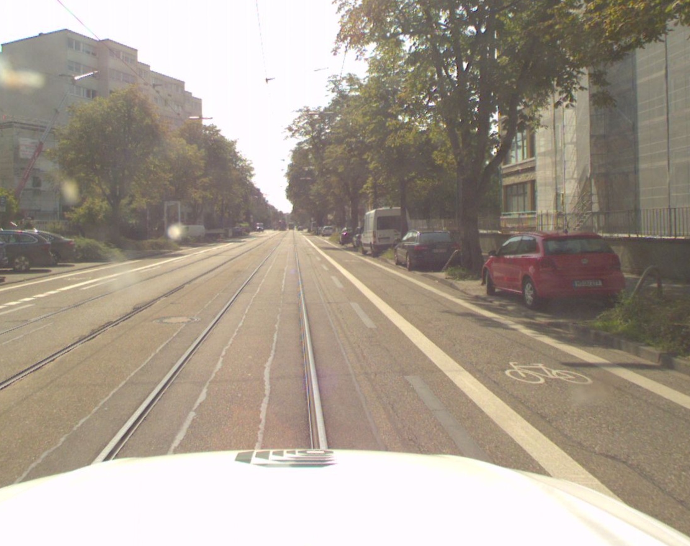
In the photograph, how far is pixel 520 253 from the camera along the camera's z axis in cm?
1252

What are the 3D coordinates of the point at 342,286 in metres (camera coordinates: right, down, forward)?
(-0.15, 0.30, 15.12)

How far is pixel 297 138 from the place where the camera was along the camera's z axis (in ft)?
158

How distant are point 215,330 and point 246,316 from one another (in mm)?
1075

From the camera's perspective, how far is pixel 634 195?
34.1 m

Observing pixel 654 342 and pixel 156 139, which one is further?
pixel 156 139

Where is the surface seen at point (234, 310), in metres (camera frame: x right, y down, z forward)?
(-2.06, 0.66, 10.88)

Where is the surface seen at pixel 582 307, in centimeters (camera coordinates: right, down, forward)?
(428, 58, 1179)

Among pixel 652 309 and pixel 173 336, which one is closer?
pixel 173 336

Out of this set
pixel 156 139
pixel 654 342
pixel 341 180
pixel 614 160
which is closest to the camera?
pixel 654 342

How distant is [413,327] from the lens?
9214 mm

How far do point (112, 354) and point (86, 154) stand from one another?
111 ft

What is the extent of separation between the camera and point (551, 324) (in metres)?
10.3

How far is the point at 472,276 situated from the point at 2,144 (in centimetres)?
5185

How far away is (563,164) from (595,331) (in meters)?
31.7

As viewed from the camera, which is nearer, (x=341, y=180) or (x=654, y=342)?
(x=654, y=342)

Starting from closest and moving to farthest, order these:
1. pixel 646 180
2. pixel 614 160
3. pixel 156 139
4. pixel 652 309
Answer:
1. pixel 652 309
2. pixel 646 180
3. pixel 614 160
4. pixel 156 139

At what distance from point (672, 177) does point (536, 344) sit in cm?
2678

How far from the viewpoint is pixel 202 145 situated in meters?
68.8

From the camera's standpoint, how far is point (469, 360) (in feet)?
22.6

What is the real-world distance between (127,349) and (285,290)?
7.02 m

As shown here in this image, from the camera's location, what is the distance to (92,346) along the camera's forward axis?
7523 mm

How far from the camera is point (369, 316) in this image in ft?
33.4
